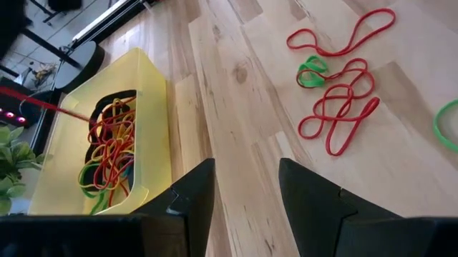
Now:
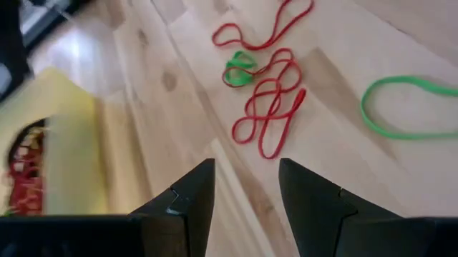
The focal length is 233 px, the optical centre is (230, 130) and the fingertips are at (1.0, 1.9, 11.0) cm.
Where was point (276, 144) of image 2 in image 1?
[342, 144]
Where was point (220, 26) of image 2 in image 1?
[295, 31]
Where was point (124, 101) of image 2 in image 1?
[195, 86]
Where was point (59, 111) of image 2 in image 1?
[138, 87]
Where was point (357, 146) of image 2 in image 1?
[425, 157]
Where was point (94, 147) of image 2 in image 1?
[164, 124]
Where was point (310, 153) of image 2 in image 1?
[375, 156]
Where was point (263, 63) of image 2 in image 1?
[337, 70]
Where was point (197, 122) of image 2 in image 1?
[264, 114]
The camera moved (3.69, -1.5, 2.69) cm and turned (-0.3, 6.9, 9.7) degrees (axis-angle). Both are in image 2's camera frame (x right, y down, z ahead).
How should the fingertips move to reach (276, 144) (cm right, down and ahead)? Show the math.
Same point in image 1: (342, 144)
Lens distortion: small
Without the rotation = (342, 144) rotated by (0.3, -6.9, -9.7) degrees = (310, 126)
Parallax in x = 310 − 276 = 34 px
Pixels from centre = 310 − 230 = 80 px
Depth = (focal length × move right − pixels from centre × move ahead) ÷ parallax = (233 × 3.69 − 80 × 2.69) ÷ 34 = (859.77 − 215.2) ÷ 34 = 644.57 ÷ 34 = 19.0 cm
Right of the camera = (x − centre x) × depth ÷ focal length = (276 − 230) × 19.0 ÷ 233 = 3.8 cm
Down from the camera = (y − centre y) × depth ÷ focal length = (144 − 130) × 19.0 ÷ 233 = 1.1 cm
From the fingertips = (right, down, depth) − fingertips = (3.8, 1.1, 19.0) − (1.0, 1.9, 11.0) = (2.8, -0.8, 8.0) cm
Would the fingertips close on that exact spot? no
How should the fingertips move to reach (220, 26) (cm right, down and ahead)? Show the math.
Same point in image 1: (295, 31)
Lens distortion: small
Without the rotation = (295, 31) rotated by (0.3, -6.9, -9.7) degrees = (249, 25)
Parallax in x = 249 − 220 = 29 px
Pixels from centre = 249 − 230 = 19 px
Depth = (focal length × move right − pixels from centre × move ahead) ÷ parallax = (233 × 3.69 − 19 × 2.69) ÷ 29 = (859.77 − 51.11) ÷ 29 = 808.66 ÷ 29 = 27.9 cm
Right of the camera ≈ -1.3 cm
Down from the camera ≈ -12.6 cm
From the fingertips = (right, down, depth) − fingertips = (-1.3, -12.6, 27.9) − (1.0, 1.9, 11.0) = (-2.3, -14.5, 16.9) cm
Would the fingertips close on that exact spot? no
